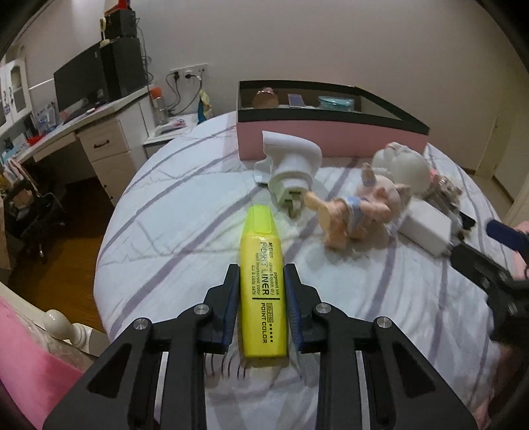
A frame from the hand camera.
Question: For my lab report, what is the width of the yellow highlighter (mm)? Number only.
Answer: 23

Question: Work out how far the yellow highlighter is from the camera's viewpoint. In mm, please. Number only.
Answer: 93

